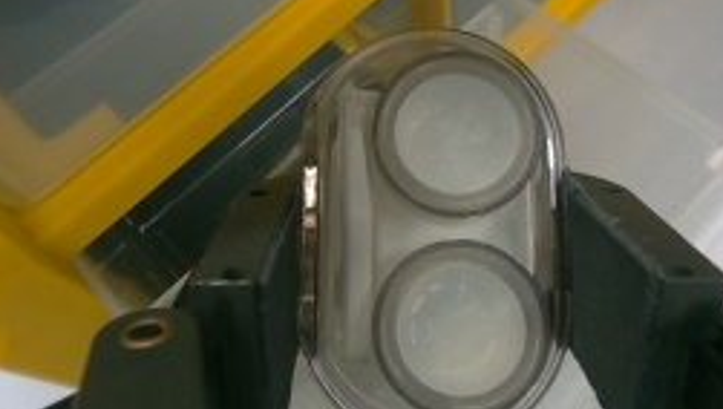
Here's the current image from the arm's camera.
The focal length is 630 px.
<question>please estimate depth for pixel (185, 27)
Answer in centimetres. Roughly is fine.</question>
<answer>12</answer>
<question>please estimate depth for pixel (373, 396)
Answer in centimetres. Roughly is fine.</question>
<answer>8</answer>
<question>please estimate depth for pixel (355, 90)
Answer in centimetres. Roughly is fine.</question>
<answer>9</answer>
